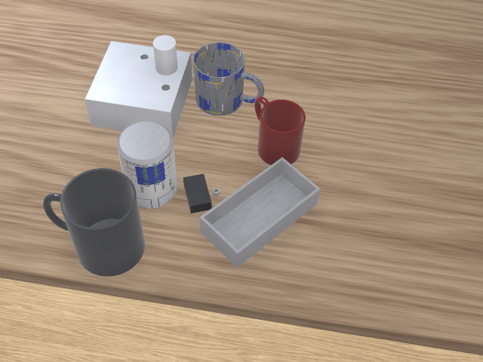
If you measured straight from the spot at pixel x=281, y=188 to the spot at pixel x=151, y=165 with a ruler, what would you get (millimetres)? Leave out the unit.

206

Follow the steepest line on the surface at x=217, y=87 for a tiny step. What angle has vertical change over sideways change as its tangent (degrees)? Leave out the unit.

89

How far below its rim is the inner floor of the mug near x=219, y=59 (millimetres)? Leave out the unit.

80

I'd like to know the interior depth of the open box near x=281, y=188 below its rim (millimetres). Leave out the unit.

33

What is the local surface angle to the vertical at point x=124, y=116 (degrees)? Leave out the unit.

0

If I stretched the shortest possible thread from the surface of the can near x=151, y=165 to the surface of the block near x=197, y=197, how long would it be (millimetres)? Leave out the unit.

10

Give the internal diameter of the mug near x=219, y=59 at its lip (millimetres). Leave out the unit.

75

